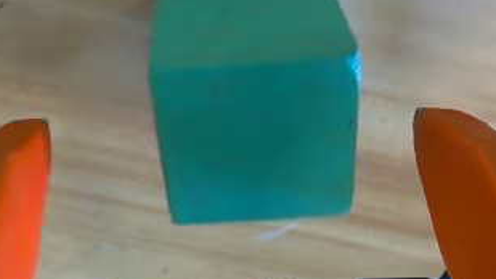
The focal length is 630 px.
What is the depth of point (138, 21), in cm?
15.8
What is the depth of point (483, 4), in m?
0.154
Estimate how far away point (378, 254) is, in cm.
20.2
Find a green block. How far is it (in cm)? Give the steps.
Position in the image: (256, 97)
Opposite edges: (155, 107), (360, 93)
Size in pixels = √((360 − 155)² + (107 − 93)²) = 205 px
True size ≈ 3.9 cm
Depth = focal length × true size ÷ size in pixels = 630 × 3.9 ÷ 205 = 12.0 cm
